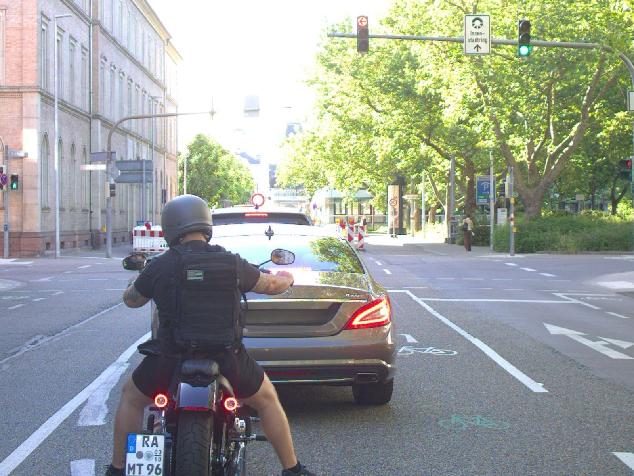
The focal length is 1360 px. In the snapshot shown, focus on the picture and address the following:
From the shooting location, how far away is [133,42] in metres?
67.8

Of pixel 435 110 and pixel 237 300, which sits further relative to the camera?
pixel 435 110

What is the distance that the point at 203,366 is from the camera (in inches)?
268

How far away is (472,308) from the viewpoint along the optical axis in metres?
22.8

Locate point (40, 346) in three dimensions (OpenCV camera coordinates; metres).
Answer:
(-3.31, 1.29, 16.22)

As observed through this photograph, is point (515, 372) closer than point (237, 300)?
No

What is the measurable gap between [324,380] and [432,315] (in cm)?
1135

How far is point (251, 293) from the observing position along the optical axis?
6.95m

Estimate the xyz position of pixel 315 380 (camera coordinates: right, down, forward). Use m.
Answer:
(-0.01, 1.01, 9.67)

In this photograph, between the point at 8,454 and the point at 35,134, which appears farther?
the point at 35,134

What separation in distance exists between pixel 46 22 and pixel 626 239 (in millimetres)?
23210

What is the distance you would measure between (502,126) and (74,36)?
1778 cm

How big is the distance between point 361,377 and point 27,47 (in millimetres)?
40625

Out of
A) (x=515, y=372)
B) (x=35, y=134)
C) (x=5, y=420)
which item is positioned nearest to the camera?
(x=5, y=420)

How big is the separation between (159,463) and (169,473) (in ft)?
0.23

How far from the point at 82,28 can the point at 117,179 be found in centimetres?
980

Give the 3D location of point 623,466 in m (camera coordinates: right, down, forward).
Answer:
(1.89, 1.40, 8.41)

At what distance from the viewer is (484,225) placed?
62.7 meters

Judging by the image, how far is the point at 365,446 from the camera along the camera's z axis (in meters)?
8.96

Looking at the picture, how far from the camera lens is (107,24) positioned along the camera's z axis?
60.5 m

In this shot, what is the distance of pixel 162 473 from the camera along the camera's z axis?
636 centimetres

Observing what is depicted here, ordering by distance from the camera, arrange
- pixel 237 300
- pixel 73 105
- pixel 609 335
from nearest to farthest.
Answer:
pixel 237 300, pixel 609 335, pixel 73 105

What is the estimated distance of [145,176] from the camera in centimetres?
6465
